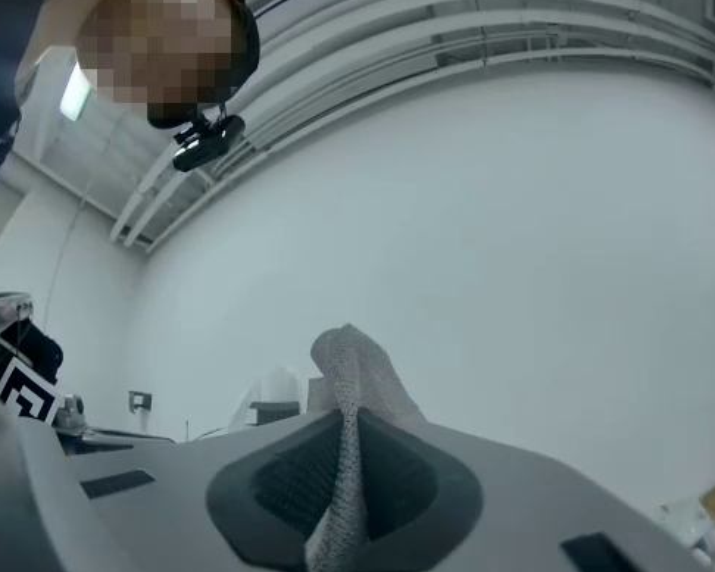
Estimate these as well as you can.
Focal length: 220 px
Comparing pixel <486, 410> and the cloth at <349, 453>, the more distant object is pixel <486, 410>.
Measured in 3D, the distance from pixel <191, 234> to the cloth at <349, 453> is 1947 mm.
The distance between the camera and pixel <191, 234> comes out to 1470 mm.
Between pixel <158, 374> and pixel <294, 94>, the distance is 1860 mm.
In terms of distance to the camera, between pixel <164, 236> and pixel <302, 234> the larger belongs to pixel <164, 236>.
Measured in 3D, the distance from pixel <164, 236> to pixel <302, 234> is 1939 mm.
Measured point to point, pixel <486, 410> and pixel <540, 397> are 122 mm apart.
From the lens, pixel <158, 374> is about 1022 mm away.
